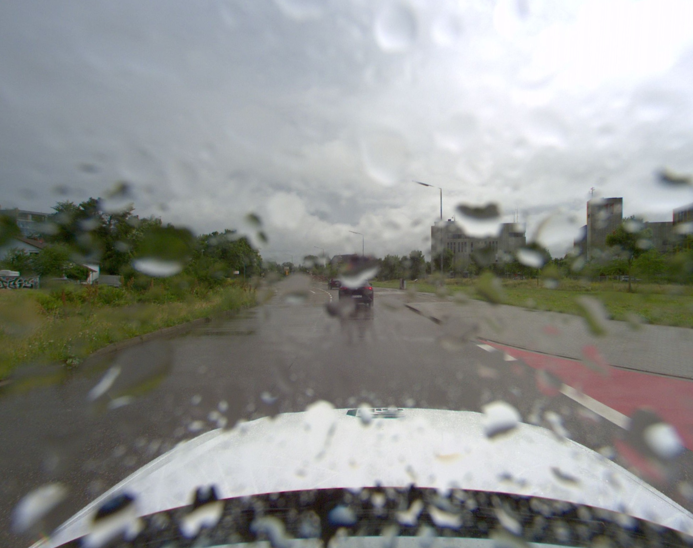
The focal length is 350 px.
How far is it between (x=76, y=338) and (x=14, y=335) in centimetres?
109

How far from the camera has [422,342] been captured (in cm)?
766

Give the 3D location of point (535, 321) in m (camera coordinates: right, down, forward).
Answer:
(5.87, 1.44, 10.27)

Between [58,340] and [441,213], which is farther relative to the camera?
[441,213]

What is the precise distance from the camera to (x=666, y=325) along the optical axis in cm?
847

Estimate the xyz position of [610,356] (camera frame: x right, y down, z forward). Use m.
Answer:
(4.78, 1.47, 5.89)

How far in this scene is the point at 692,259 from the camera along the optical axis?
32254 mm

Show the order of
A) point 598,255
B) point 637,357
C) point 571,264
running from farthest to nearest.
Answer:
point 571,264, point 598,255, point 637,357

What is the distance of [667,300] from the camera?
17252mm

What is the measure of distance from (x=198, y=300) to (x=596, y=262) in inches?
2768

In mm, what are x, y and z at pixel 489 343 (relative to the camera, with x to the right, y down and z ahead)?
(3220, 1532, 7514)

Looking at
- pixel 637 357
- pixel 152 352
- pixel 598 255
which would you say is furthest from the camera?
pixel 598 255

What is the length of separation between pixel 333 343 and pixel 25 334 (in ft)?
21.0

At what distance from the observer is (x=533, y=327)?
30.0 ft

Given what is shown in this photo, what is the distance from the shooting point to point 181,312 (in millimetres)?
12297

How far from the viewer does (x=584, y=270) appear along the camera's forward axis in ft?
207

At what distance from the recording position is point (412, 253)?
235 feet

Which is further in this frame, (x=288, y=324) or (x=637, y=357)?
(x=288, y=324)

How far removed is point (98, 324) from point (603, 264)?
62295 millimetres

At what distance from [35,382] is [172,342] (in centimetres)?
476

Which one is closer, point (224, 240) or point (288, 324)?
point (288, 324)

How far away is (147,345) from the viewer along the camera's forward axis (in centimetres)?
956

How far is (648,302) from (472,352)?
1586cm
